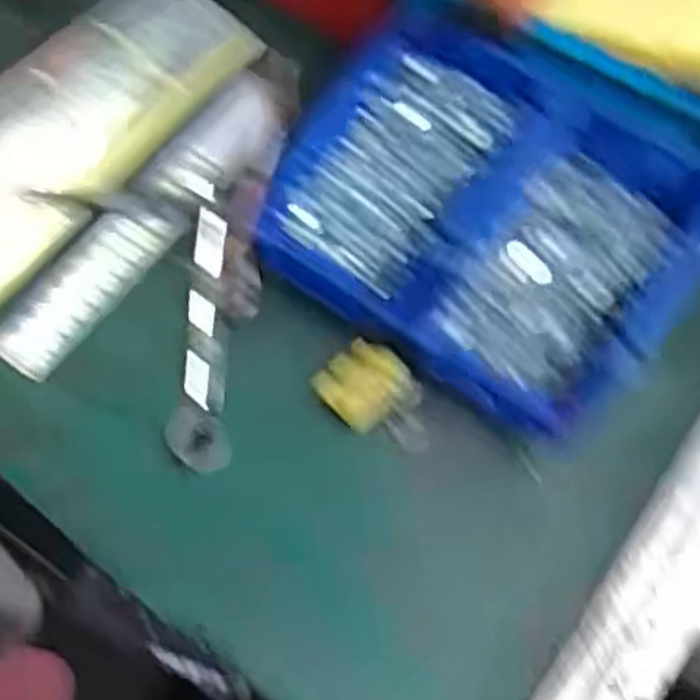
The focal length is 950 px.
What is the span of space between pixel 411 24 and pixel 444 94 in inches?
1.67

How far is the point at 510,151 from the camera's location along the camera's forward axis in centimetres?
55.2

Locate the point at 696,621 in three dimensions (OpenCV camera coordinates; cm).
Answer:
(17.4, 14.2, 52.8)

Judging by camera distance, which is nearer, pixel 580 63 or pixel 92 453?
pixel 92 453

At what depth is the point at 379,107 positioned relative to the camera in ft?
1.800

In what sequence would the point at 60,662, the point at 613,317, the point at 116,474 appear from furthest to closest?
1. the point at 60,662
2. the point at 613,317
3. the point at 116,474

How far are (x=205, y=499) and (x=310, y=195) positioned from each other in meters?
0.178

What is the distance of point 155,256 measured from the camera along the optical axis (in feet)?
1.810

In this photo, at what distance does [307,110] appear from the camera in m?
0.547

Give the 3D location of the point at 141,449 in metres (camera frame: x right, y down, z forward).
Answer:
(-0.113, 0.053, 0.494)

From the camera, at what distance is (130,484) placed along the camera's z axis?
0.484 meters

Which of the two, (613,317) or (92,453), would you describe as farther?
(613,317)

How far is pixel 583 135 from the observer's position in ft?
1.793

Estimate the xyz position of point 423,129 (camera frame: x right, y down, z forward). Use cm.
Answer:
(3.7, -12.3, 55.1)

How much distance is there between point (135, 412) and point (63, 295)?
87 mm

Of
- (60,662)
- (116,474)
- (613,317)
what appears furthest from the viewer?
(60,662)

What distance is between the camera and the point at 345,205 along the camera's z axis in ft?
1.781

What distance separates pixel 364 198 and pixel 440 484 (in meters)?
0.164

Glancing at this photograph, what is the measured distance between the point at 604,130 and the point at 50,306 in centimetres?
31.8

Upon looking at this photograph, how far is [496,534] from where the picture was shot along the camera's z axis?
516 millimetres

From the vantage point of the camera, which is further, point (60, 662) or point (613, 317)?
point (60, 662)

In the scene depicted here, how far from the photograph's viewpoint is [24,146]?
0.565 m

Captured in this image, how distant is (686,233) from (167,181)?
0.938 ft
